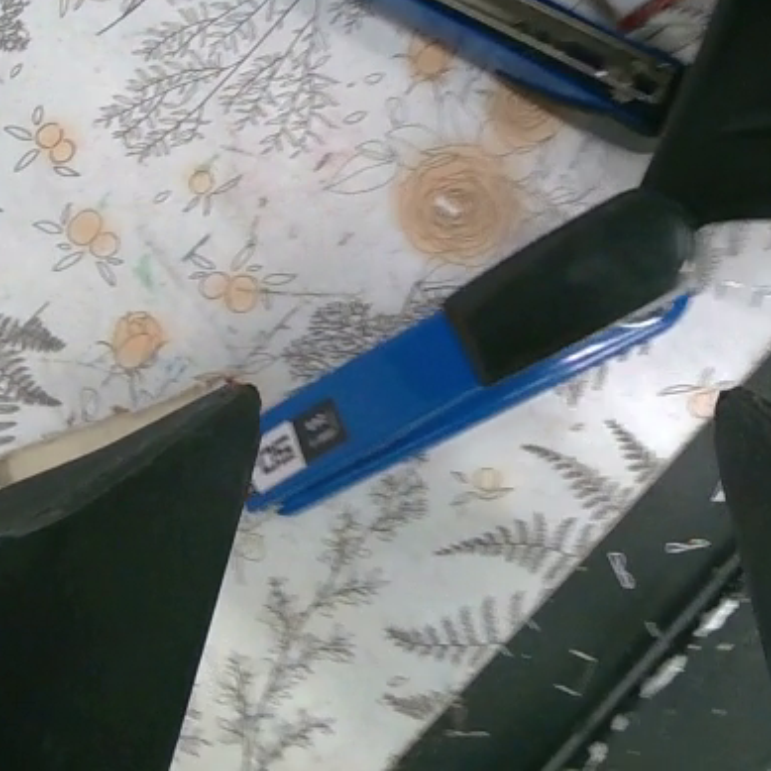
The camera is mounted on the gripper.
(1) Which side of the fingers is the floral table cover at (155, 167) on, and how far over (centimeters)? Spell it out.
Solution: left by twelve centimetres
(2) How far ahead of the fingertips is the floral table cover at (155, 167), measured along the gripper's pointing direction (centimeters)? Spell it out.
Solution: thirteen centimetres
